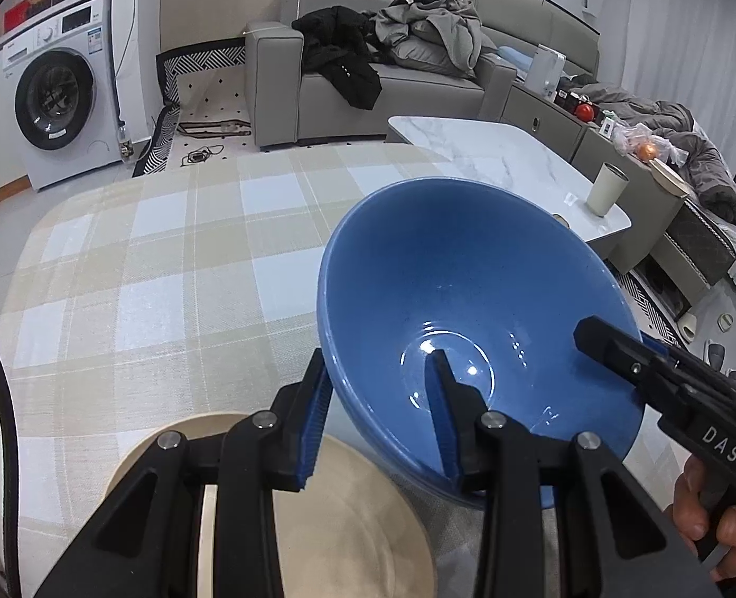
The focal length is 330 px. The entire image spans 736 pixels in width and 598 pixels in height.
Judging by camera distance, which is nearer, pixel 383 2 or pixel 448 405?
pixel 448 405

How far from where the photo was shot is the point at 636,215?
1.15 metres

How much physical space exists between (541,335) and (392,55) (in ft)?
7.47

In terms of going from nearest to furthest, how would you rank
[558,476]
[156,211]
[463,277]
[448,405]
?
1. [558,476]
2. [448,405]
3. [463,277]
4. [156,211]

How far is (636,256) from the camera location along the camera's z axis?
4.160 ft

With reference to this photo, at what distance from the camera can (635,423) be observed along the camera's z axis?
4.58 inches

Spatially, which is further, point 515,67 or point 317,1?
point 515,67

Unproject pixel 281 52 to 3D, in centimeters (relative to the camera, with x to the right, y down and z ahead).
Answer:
(-44.5, -121.5, 123.0)

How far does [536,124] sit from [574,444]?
80.55 inches

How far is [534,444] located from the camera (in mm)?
68

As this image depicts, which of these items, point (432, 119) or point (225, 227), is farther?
point (432, 119)

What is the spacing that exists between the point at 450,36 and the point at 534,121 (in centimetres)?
86.0

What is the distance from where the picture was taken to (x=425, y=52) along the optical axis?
68.04 inches

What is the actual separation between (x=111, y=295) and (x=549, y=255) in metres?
0.45

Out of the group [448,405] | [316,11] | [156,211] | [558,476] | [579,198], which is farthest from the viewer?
[316,11]

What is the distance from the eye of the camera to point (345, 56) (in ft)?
4.57

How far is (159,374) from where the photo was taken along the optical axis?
0.27 m

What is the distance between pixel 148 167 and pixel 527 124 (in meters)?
2.28

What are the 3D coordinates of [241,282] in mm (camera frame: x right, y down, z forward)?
(-147, -18, 359)

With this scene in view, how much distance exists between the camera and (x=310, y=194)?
48.0 cm

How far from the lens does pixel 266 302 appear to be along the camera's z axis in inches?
13.60

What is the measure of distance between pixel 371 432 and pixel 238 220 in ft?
1.34

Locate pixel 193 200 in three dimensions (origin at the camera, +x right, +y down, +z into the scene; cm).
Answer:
(-27.2, -14.7, 43.3)
